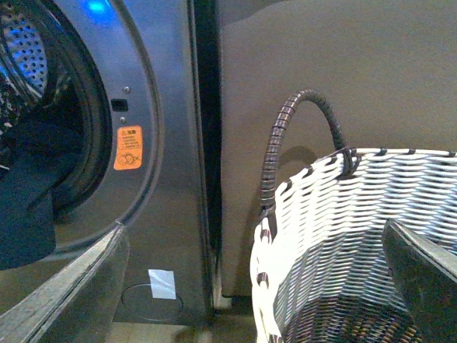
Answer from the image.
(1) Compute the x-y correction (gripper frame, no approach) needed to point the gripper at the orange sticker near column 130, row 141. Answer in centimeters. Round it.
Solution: left 12cm and down 10cm
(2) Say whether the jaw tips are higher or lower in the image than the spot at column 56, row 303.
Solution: higher
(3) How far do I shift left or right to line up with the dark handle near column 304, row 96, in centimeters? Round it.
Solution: right 6cm
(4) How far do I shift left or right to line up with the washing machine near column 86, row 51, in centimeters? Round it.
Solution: left 15cm
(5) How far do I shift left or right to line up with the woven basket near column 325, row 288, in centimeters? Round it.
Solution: right 13cm
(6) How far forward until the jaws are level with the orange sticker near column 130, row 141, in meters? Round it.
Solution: 0.26m
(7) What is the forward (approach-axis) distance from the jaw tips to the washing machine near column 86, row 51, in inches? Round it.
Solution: 10in
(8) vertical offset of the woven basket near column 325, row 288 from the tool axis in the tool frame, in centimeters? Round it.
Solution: down 29cm
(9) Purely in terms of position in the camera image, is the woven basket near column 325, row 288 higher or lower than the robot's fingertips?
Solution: lower
